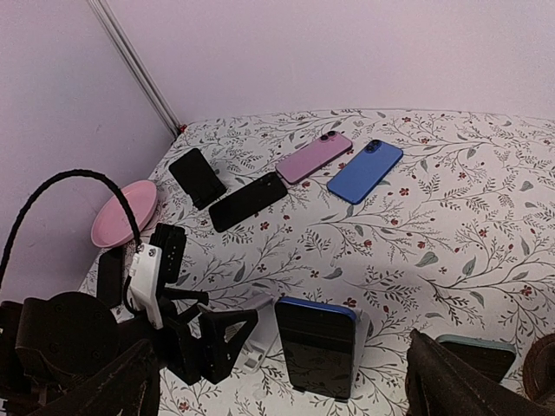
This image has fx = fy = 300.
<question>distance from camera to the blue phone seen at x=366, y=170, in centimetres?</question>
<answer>48.7 centimetres</answer>
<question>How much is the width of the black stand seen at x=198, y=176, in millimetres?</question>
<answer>70 millimetres</answer>
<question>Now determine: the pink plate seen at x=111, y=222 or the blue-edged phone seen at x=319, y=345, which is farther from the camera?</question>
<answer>The pink plate</answer>
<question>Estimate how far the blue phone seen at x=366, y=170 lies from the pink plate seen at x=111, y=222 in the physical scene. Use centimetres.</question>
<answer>58.0 centimetres</answer>
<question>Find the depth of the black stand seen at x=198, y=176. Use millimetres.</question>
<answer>545 millimetres</answer>
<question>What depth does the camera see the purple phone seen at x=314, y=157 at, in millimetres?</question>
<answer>549 millimetres</answer>
